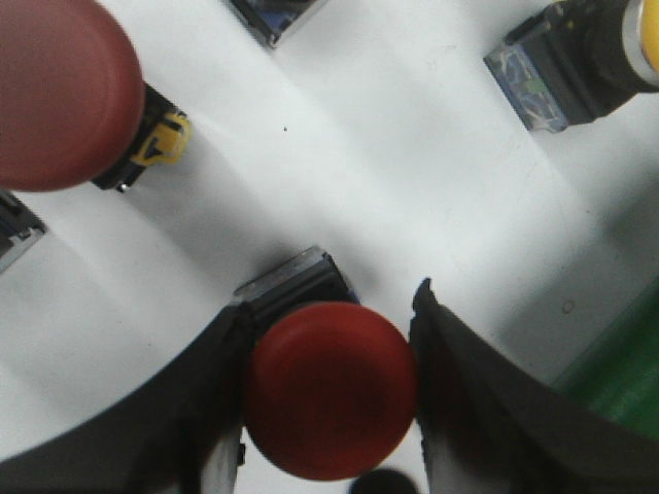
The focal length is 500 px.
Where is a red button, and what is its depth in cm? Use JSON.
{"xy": [331, 386], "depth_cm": 10.6}
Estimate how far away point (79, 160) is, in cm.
9.2
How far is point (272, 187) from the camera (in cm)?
17.3
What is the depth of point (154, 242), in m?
0.168
